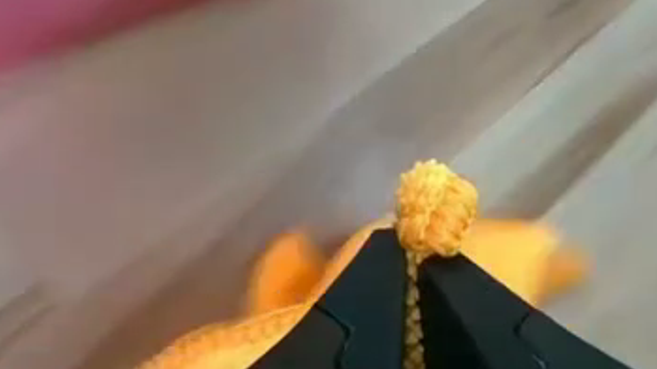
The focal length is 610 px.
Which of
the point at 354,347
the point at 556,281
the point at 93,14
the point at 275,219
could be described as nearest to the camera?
the point at 354,347

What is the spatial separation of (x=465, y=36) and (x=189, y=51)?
0.119m

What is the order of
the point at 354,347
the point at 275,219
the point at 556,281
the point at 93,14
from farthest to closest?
the point at 556,281 > the point at 275,219 > the point at 93,14 > the point at 354,347

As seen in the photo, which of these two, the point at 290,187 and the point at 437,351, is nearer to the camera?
the point at 437,351

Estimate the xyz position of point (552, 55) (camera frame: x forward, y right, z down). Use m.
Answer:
(0.275, 0.104, -0.060)

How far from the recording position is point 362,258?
91 mm

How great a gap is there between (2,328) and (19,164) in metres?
0.052

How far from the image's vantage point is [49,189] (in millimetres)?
205

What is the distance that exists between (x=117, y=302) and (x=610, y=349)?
7.94 inches

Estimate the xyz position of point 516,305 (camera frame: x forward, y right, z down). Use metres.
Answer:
(0.075, 0.023, 0.015)

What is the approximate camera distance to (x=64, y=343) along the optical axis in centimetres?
20.0

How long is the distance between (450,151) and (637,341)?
0.120 meters

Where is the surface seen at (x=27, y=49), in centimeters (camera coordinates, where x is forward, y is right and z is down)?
(20.2, -9.8, -4.4)

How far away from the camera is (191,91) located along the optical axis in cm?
22.4

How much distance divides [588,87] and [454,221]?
21.4 cm

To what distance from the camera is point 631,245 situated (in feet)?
0.893

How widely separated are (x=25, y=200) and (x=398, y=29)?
0.507 ft

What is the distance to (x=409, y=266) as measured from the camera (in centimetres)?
9.0

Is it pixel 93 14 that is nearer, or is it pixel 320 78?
pixel 93 14

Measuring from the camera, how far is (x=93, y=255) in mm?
206

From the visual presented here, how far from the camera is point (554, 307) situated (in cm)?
25.5

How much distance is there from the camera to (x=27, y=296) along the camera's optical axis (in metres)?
0.199

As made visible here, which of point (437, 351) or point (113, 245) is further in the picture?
point (113, 245)
